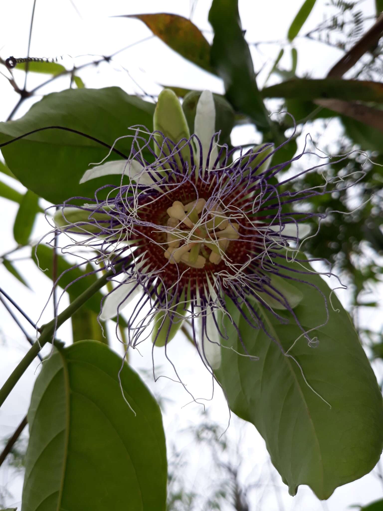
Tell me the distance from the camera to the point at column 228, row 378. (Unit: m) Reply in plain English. It's about 0.239 m away.
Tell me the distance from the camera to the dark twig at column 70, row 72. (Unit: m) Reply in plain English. It's about 0.280 m away.
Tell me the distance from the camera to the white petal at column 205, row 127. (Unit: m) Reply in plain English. It's about 0.216 m away.
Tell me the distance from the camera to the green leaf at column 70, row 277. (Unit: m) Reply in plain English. It's about 0.297 m away.
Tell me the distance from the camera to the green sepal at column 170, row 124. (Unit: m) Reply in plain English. It's about 0.216 m away.
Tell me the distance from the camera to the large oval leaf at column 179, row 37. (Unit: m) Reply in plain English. It's about 0.264 m away.
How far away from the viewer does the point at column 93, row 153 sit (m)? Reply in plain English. Roughly 0.226 m.
